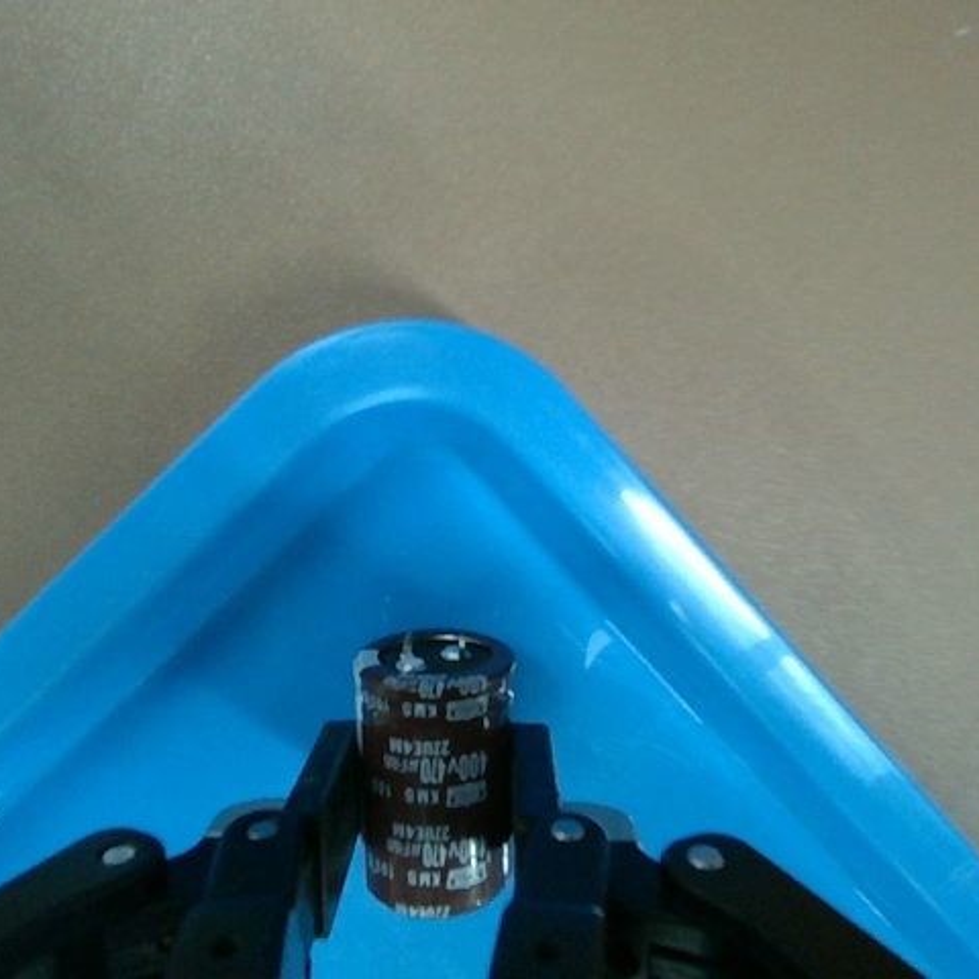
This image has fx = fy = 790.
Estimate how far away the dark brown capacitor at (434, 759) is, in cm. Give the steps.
Real size ≈ 5.2 cm
Endpoints: (434, 631), (434, 916)
Size in the image = 916 − 631 = 285 px
Distance = focal length × real size / size in the image = 790 × 5.2 / 285 = 14.4 cm
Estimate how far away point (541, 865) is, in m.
0.11
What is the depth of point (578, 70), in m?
0.15
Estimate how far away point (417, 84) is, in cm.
15.4
